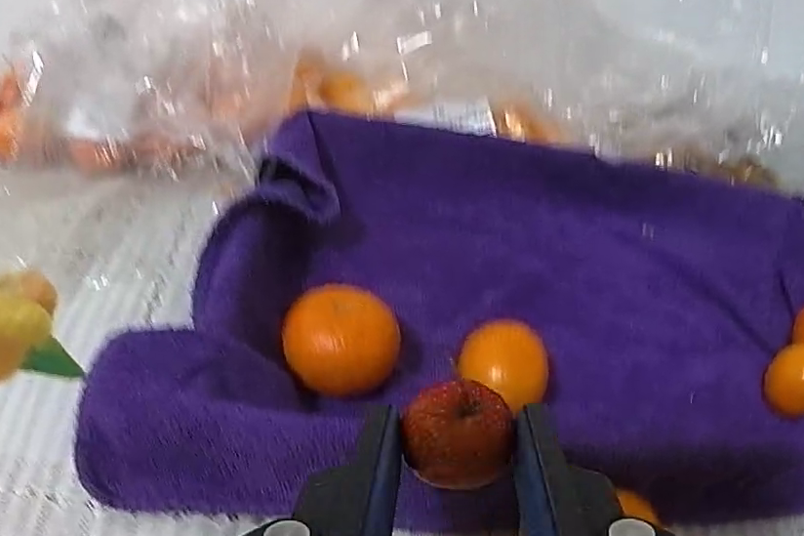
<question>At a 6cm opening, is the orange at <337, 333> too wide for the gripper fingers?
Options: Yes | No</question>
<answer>No</answer>
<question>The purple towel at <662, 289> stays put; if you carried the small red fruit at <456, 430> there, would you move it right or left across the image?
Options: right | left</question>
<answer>right</answer>
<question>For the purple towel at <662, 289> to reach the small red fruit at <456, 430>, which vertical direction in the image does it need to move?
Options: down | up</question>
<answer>down</answer>
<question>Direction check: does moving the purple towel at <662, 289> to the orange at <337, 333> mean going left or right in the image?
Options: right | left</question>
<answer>left</answer>
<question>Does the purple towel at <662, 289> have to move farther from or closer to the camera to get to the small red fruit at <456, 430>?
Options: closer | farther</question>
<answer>closer</answer>
